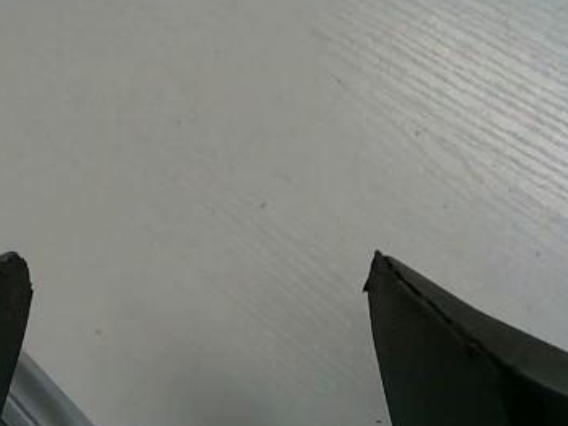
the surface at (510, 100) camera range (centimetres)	25.3
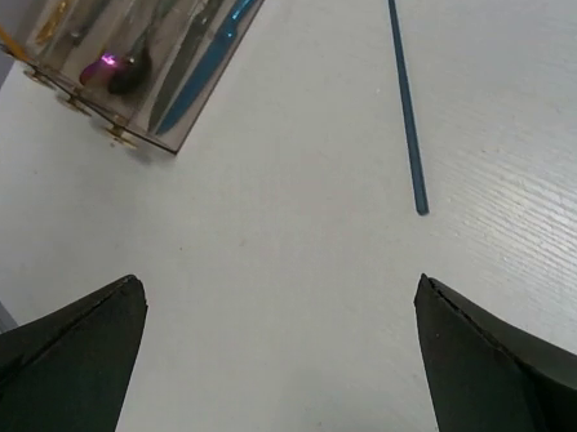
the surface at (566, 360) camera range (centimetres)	8.5
